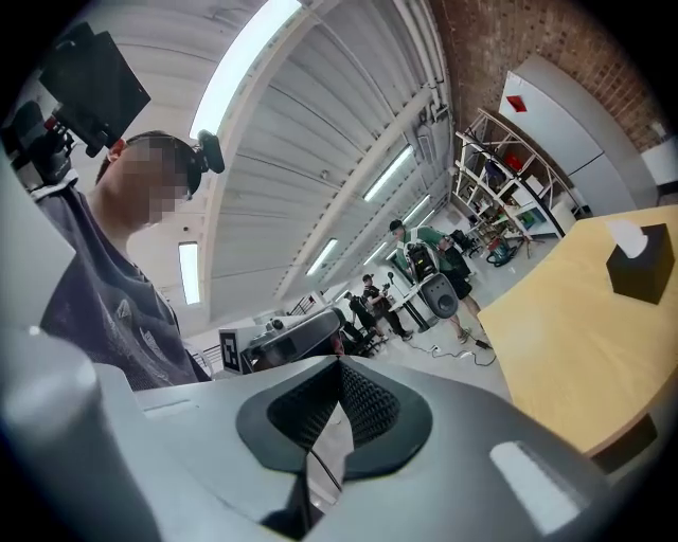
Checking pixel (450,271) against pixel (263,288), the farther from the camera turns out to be pixel (263,288).
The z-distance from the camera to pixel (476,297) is 2.32 m.
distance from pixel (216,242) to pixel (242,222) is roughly 0.47 m
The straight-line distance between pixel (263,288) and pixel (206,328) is 1.71 m.
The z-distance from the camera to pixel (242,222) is 1.98 m.
